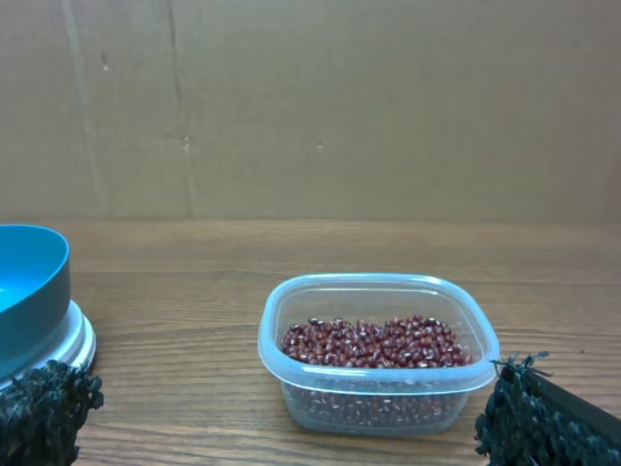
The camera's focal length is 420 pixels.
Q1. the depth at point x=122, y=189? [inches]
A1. 24.6 in, roughly.

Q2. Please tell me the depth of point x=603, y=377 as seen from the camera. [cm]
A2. About 35.0 cm.

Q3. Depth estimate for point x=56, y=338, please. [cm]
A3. Around 32.0 cm.

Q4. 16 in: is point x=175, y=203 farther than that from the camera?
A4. yes

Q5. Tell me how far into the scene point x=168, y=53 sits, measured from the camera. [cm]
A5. 54.3 cm.

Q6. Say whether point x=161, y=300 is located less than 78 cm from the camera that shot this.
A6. yes

